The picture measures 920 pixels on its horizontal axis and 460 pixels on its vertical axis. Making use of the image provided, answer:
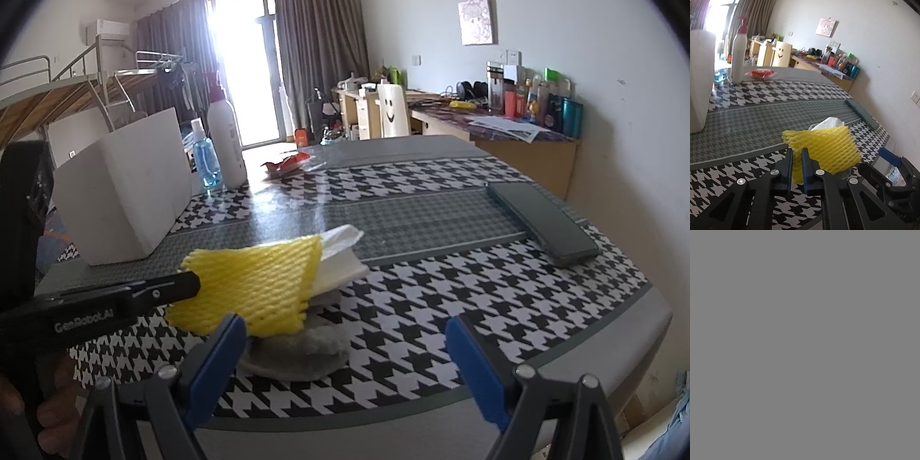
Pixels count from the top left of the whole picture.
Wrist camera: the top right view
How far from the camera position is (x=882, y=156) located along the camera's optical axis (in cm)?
16.5

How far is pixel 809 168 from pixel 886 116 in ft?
3.72

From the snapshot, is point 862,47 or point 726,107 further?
point 862,47

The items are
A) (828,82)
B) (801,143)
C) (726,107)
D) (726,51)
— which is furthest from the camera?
(726,51)

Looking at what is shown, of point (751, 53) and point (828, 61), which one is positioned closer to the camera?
point (828, 61)

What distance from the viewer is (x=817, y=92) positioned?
382 mm

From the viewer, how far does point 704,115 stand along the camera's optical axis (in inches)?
5.15

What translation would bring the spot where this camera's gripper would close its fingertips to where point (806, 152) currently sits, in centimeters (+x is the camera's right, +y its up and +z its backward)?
(1.2, 0.6, 1.9)

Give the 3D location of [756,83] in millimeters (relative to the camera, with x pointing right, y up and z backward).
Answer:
(-145, 100, -298)

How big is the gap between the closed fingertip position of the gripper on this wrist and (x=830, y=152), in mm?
44

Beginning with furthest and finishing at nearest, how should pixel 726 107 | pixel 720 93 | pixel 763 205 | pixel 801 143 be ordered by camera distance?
pixel 720 93
pixel 726 107
pixel 801 143
pixel 763 205

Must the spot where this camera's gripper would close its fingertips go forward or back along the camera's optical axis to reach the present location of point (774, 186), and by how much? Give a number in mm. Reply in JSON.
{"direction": "back", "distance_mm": 64}

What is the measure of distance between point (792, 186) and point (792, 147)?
59 mm

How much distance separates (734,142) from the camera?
0.14 m

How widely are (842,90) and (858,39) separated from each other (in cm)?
94.0

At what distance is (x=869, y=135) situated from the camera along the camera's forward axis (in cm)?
29.4

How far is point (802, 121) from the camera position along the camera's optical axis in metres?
0.23

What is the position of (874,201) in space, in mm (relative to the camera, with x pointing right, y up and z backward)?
(45, -52, -40)

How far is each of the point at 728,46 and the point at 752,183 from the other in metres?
3.72

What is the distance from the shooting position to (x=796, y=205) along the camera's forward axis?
0.10 metres

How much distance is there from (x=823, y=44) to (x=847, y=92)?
0.76m

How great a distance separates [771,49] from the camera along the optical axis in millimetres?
1482

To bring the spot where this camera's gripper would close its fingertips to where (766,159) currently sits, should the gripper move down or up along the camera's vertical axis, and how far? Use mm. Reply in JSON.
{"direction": "down", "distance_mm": 19}

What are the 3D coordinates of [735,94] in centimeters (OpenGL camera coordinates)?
(-17.0, 5.4, -22.5)

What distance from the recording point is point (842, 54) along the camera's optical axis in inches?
43.91

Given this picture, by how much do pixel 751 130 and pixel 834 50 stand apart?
1310 millimetres
